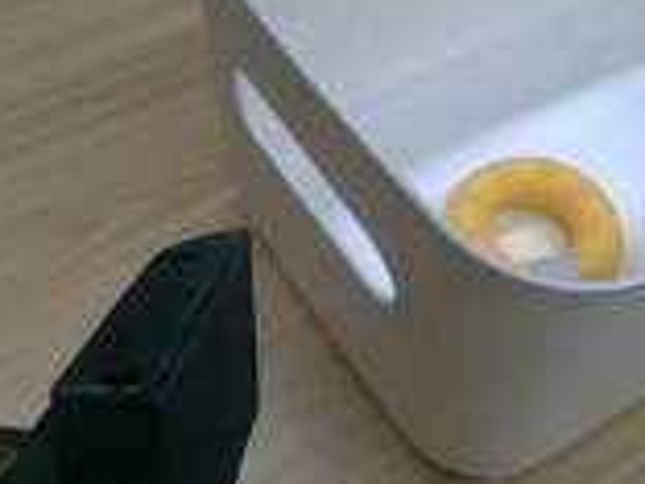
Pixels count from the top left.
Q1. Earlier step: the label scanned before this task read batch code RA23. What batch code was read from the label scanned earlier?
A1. The batch code was RA23.

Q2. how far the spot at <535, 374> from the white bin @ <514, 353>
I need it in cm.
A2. 1.3

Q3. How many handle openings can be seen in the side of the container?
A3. One handle opening can be seen.

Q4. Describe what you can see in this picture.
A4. A white plastic bin with a slot-shaped handle opening sits on a light wood-grain surface. Inside it is a yellow ring-shaped object with a small patch of blue and pink near its lower edge. A dark gripper part shows at the lower left.

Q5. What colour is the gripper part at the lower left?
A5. It is black, with a slight dark green tint.

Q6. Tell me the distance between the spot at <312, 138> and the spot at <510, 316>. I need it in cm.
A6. 6.9

